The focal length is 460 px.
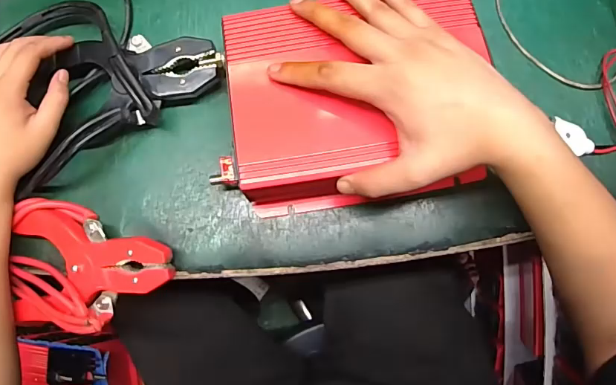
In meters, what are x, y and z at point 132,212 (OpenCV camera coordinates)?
(-0.153, 0.021, 0.385)

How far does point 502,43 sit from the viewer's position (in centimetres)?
39.3

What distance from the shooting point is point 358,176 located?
12.17 inches

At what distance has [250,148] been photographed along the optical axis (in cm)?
31.9

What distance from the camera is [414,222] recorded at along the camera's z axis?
1.238 ft

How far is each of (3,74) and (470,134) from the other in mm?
364

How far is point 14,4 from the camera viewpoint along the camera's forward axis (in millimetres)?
416

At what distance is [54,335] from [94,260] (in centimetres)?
49.0

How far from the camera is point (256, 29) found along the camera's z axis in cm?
33.0

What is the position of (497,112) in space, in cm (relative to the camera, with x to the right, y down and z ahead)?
(12.1, -4.6, 27.0)

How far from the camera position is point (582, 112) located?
38.1cm

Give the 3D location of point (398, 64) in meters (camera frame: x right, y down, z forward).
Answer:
(0.060, -0.080, 0.282)

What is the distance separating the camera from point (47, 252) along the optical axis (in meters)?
0.371

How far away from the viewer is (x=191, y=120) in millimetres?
391

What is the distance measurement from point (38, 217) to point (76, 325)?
0.104 meters

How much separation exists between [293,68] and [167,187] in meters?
0.161

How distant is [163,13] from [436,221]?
0.319 m
